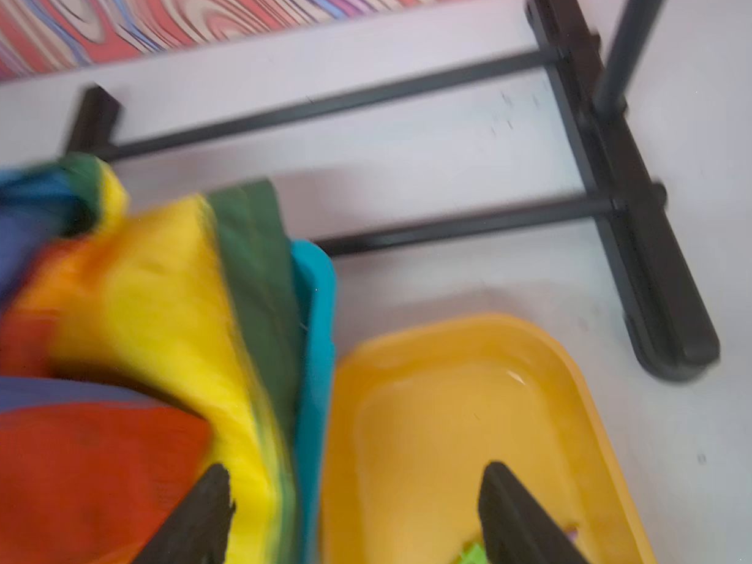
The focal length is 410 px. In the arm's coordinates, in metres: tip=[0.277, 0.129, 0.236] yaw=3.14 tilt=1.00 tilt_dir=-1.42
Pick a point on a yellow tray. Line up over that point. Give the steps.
Yellow tray: pixel (461, 394)
Spot straight below the gripper: (430, 500)
Error right in the image ≈ 0.028 m
Error up in the image ≈ 0.064 m
Image right, in the arm's axes = (cos(yaw), sin(yaw)) = (cos(3.14), sin(3.14)) = (-1.000, 0.002)
Image up, in the arm's axes = (-sin(yaw), cos(yaw)) = (-0.002, -1.000)
Move = error right × image right + error up × image up = 0.028 × (-1.000, 0.002) + 0.064 × (-0.002, -1.000) = (-0.028, -0.064) m
New position = tip + move = (0.277, 0.129) + (-0.028, -0.064) = (0.249, 0.065) m
Length of the move = √((-0.028)² + (-0.064)²) = 0.070 m
Already lined up (within 0.02 m)? 0.070 ≥ 0.02, so no
